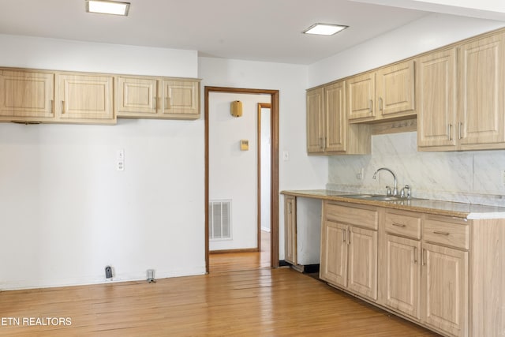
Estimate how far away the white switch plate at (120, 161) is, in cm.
480.5
